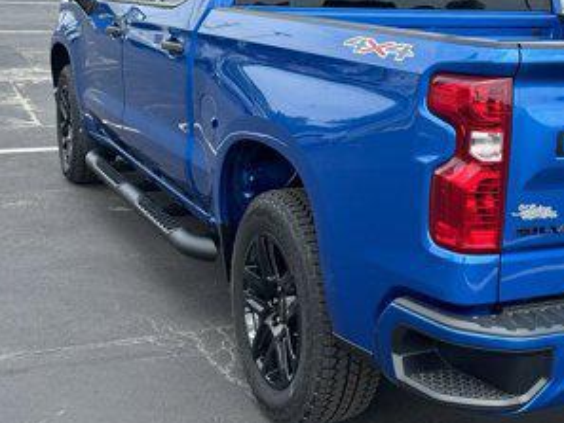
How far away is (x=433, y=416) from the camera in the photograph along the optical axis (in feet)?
12.6

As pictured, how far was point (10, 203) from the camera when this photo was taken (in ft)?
21.8

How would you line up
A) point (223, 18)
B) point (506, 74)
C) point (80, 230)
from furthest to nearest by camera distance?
point (80, 230), point (223, 18), point (506, 74)

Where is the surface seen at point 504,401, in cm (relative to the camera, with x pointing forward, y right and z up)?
(270, 61, -52)

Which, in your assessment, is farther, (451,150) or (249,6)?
(249,6)

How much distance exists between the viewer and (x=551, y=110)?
255 cm

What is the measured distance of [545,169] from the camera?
2582 millimetres

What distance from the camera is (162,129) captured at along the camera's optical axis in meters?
4.77

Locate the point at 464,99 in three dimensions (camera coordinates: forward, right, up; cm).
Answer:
(255, 47, 29)

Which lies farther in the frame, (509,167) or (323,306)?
(323,306)

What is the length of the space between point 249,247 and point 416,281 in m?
1.12

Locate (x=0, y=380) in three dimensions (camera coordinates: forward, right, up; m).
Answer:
(4.08, -1.10, -0.67)

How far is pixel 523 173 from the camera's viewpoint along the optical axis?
101 inches

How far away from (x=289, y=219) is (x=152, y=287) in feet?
6.44

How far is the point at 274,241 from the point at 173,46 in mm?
1294

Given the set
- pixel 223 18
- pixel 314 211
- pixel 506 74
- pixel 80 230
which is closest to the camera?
pixel 506 74

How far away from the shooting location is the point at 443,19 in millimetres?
4558

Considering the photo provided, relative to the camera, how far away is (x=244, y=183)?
157 inches

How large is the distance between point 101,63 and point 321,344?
9.94ft

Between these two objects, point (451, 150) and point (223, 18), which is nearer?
point (451, 150)

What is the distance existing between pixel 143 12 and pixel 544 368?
3.01 meters

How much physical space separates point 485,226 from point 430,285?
23 centimetres

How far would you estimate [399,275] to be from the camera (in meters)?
2.80
